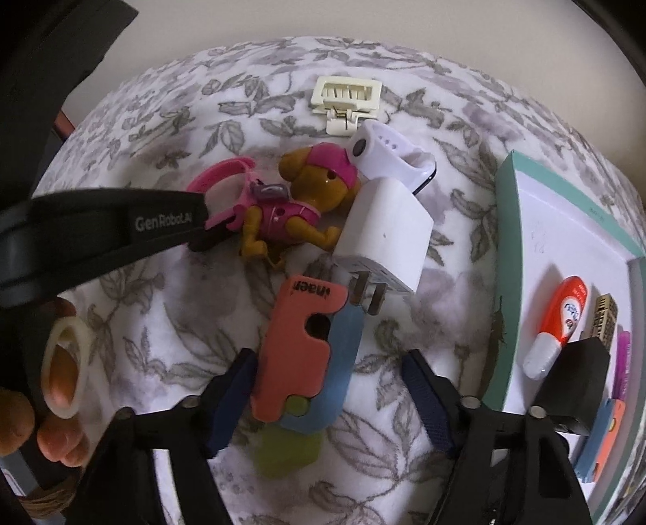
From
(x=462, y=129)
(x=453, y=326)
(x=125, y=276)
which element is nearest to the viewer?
(x=453, y=326)

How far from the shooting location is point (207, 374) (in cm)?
11.9

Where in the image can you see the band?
(224, 173)

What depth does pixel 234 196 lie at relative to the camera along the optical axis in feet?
0.517

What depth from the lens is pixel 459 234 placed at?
0.450 ft

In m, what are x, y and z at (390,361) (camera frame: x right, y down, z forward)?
(0.034, 0.049, 0.115)

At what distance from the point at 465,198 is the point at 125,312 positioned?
0.249m

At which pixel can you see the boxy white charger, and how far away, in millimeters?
(385,238), 97 millimeters

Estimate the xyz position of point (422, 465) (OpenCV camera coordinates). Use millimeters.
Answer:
(53, 106, 92)

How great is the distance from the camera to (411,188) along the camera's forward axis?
11.6 centimetres

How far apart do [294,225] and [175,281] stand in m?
0.088

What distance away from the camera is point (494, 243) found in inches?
5.26

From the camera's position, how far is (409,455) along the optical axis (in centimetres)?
9.6

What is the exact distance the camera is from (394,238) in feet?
0.326

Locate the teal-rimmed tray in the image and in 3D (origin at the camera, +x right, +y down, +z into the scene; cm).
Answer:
[507, 259], at (10.3, -0.4, 11.3)

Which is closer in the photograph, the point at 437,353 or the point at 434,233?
the point at 437,353

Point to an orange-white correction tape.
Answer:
(560,324)

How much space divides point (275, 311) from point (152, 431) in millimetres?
74

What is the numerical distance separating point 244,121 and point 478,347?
0.240 metres

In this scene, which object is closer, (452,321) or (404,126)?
(452,321)

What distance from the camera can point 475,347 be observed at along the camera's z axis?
0.113m
